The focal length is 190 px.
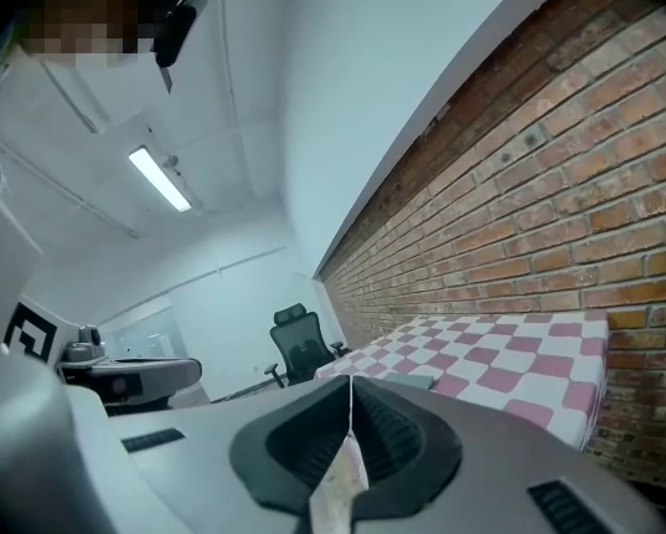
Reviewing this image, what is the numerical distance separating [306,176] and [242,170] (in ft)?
5.65

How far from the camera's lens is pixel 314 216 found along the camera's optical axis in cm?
175.3

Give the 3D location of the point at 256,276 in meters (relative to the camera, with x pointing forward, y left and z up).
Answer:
(3.144, 1.329, -0.150)

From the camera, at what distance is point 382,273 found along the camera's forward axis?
118.9 cm

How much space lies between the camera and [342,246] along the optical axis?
1.73 meters

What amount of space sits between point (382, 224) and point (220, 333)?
3.12m

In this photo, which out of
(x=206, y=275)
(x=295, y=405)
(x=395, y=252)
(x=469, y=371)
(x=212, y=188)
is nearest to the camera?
(x=295, y=405)

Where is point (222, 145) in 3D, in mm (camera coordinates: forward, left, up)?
(2032, 1418, 1546)

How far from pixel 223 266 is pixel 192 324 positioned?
3.745 ft

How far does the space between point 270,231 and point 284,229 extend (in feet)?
0.82

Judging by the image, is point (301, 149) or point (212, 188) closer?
point (301, 149)

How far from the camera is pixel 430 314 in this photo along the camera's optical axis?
2.771 feet

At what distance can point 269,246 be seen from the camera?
3.30 metres

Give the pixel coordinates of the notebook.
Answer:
[409,383]

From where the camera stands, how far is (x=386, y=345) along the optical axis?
2.352 feet

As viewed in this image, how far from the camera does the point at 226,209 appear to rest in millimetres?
3294

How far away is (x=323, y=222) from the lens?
1571 millimetres

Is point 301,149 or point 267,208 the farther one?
point 267,208
